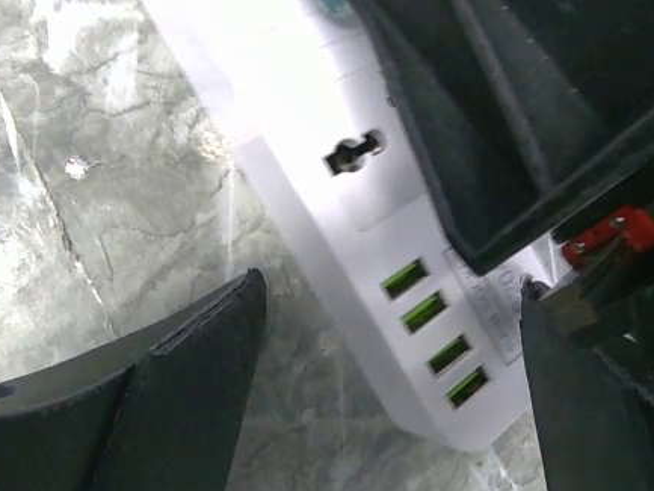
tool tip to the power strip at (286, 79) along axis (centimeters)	2.5
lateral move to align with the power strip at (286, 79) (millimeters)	23 left
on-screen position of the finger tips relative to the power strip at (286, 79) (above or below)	below
